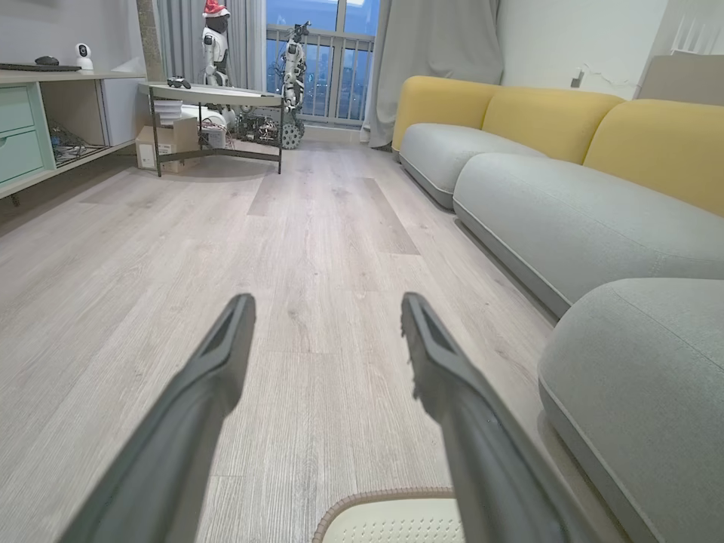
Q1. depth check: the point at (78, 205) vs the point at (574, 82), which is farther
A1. the point at (574, 82)

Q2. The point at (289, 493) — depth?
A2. 0.59 meters

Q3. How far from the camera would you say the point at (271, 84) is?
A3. 3.43 meters

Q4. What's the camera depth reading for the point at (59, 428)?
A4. 0.62 meters

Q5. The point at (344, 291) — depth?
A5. 1.15 meters

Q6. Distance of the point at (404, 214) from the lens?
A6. 1.89 meters

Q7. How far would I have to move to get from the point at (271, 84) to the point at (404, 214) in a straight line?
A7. 2.41 meters

